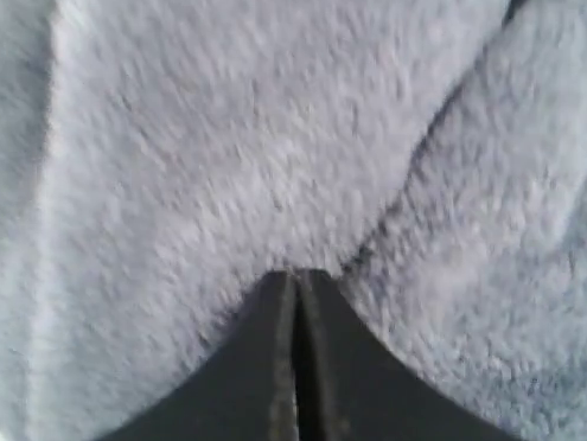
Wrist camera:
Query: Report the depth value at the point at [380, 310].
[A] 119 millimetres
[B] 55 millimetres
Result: A
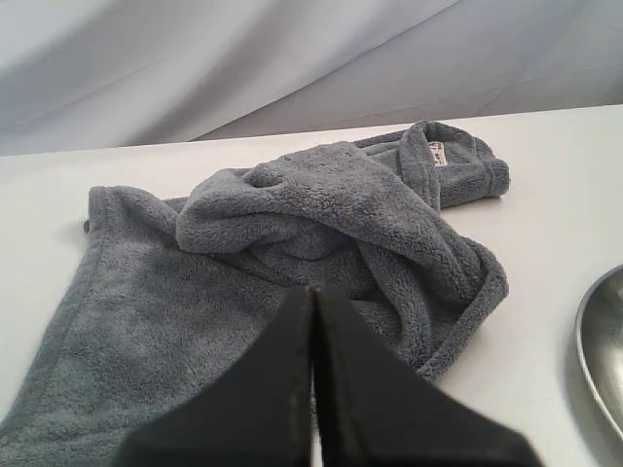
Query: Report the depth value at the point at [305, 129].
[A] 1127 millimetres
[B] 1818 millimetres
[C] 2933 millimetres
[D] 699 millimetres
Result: A
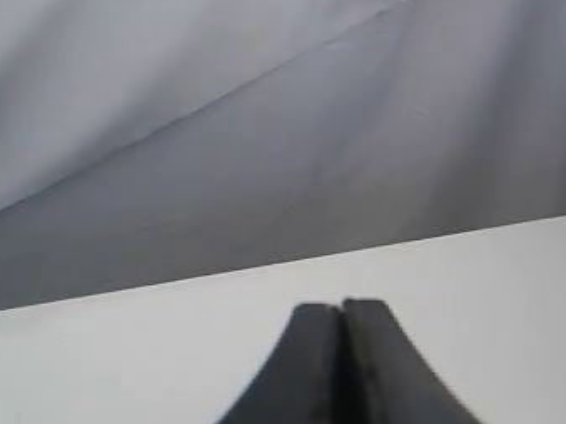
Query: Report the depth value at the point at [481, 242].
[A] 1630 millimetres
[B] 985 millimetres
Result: B
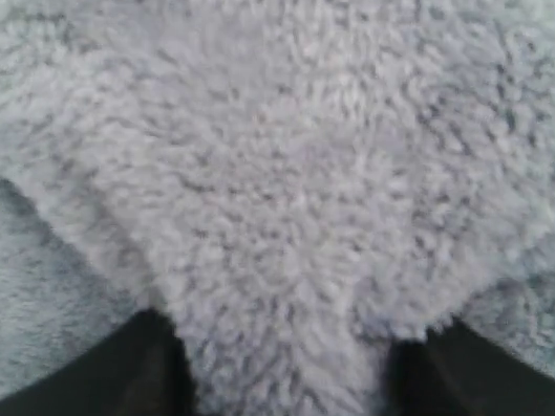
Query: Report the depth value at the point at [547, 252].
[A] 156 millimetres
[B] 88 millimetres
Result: B
